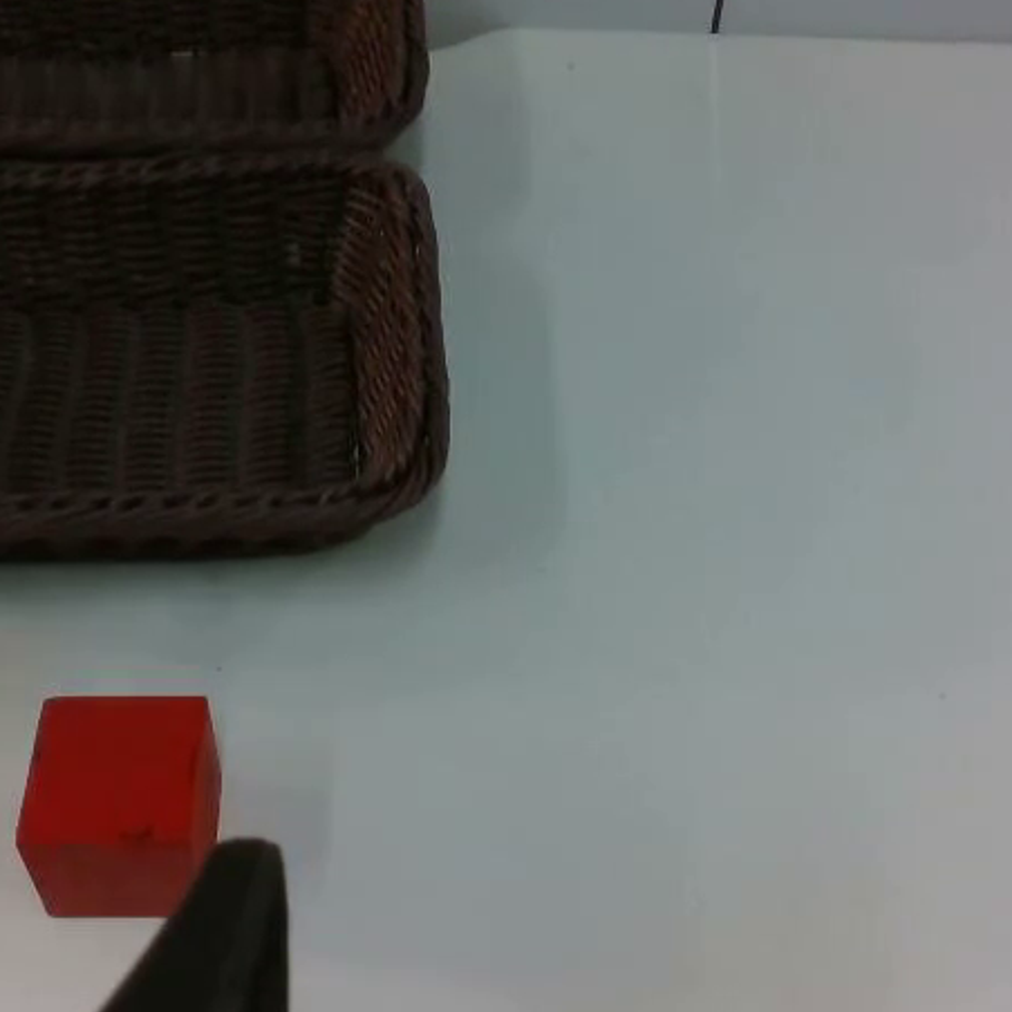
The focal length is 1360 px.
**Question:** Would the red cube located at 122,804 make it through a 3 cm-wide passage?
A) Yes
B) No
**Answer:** B

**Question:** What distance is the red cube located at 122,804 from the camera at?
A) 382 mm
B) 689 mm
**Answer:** A

